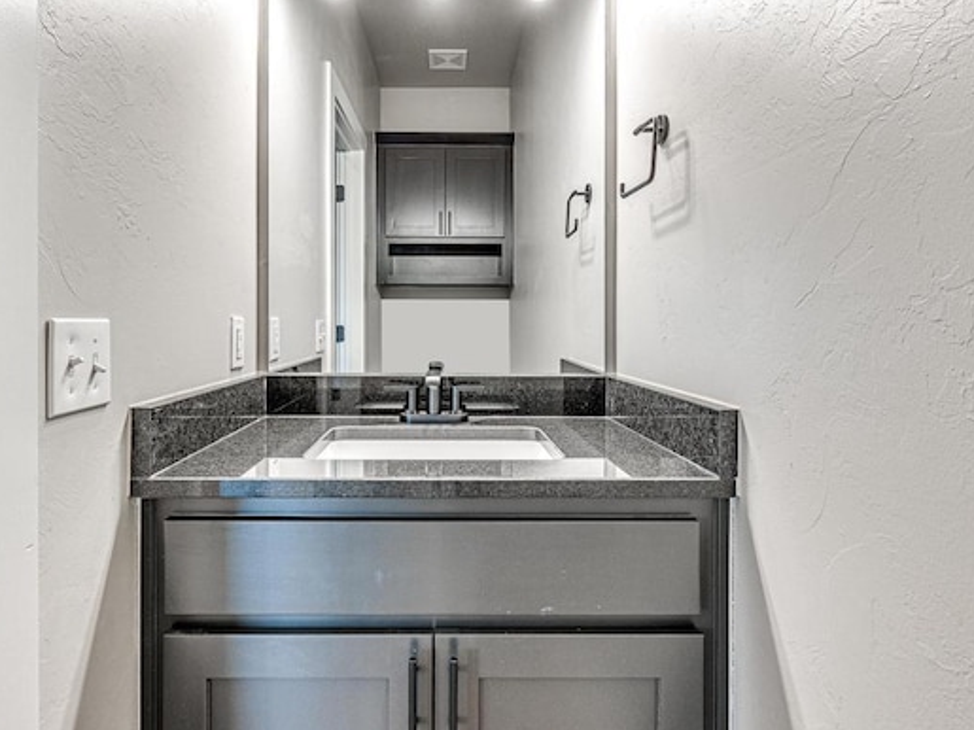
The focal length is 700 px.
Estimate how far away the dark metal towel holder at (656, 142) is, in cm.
124.9
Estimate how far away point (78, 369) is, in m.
0.77
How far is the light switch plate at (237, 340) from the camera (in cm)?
139.3
